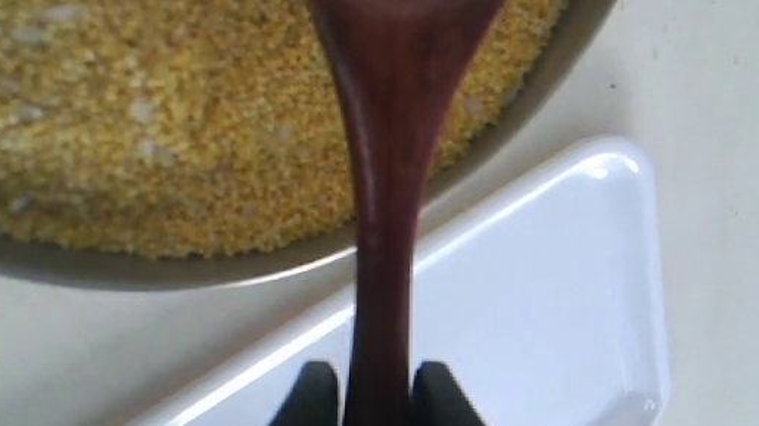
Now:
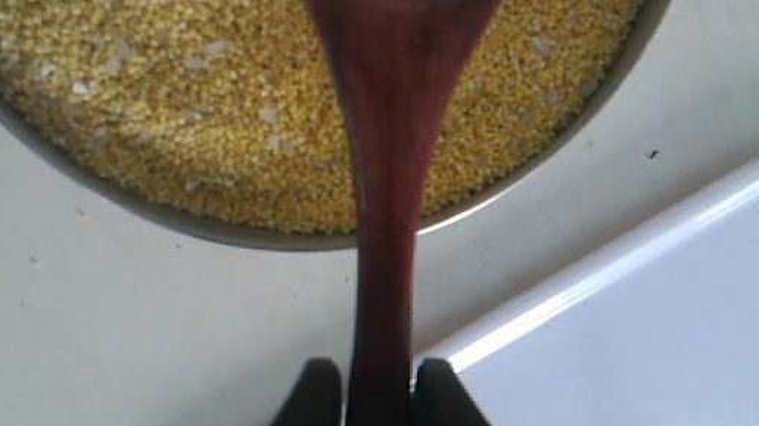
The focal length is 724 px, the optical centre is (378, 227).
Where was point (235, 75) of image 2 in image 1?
[91, 56]
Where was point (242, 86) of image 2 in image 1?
[102, 71]
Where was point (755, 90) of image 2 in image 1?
[578, 78]
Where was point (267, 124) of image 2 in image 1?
[138, 125]
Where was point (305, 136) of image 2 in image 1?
[188, 140]
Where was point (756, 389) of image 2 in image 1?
[540, 349]
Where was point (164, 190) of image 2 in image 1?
out of view
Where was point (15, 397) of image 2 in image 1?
out of view
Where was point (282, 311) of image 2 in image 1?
[80, 316]
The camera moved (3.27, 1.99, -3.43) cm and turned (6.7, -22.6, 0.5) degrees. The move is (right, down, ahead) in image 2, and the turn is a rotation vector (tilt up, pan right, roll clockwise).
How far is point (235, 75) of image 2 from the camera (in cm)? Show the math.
Same point in image 1: (91, 56)
Lens distortion: small
With the camera's turn undone = (91, 56) rotated by (-6.7, 22.6, -0.5) degrees = (392, 154)
Shift in x = 392 - 235 = 157 px
Pixels from centre = 392 - 378 = 14 px
Depth = (focal length × move right - pixels from centre × move ahead) / shift = (724 × 3.27 - 14 × (-3.43)) / 157 = (2367.48 - (-48.02)) / 157 = 2415.5 / 157 = 15.4 cm
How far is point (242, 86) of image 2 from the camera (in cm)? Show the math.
Same point in image 1: (102, 71)
Lens distortion: small
With the camera's turn undone = (102, 71) rotated by (-6.7, 22.6, -0.5) degrees = (401, 167)
Shift in x = 401 - 242 = 159 px
Pixels from centre = 401 - 378 = 23 px
Depth = (focal length × move right - pixels from centre × move ahead) / shift = (724 × 3.27 - 23 × (-3.43)) / 159 = (2367.48 - (-78.89)) / 159 = 2446.37 / 159 = 15.4 cm
